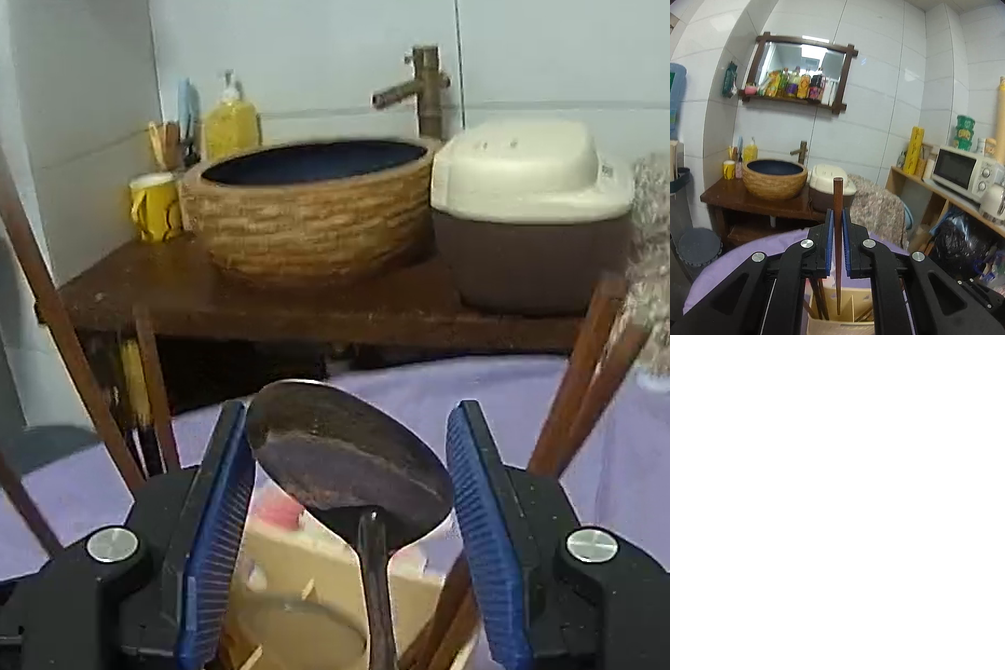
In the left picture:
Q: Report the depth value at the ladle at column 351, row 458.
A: 11.8 centimeters
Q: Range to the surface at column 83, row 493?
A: 50.9 centimeters
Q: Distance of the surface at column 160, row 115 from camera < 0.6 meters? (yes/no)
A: no
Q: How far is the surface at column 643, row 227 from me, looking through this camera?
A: 79.0 centimeters
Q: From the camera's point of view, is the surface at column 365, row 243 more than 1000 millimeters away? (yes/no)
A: no
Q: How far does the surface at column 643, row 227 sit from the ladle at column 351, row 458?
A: 79.6 centimeters
